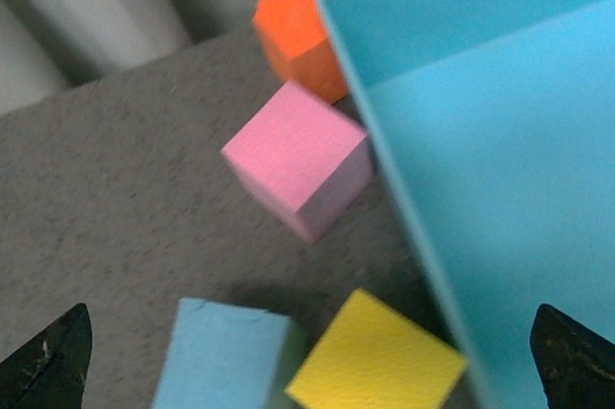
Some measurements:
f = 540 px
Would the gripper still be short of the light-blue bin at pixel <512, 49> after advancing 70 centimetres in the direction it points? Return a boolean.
false
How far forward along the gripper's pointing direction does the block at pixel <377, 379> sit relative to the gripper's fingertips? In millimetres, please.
88 millimetres
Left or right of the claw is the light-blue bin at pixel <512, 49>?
right
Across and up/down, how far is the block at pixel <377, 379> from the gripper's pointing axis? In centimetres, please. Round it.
right: 5 centimetres, down: 12 centimetres
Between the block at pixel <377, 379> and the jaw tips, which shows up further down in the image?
the block at pixel <377, 379>
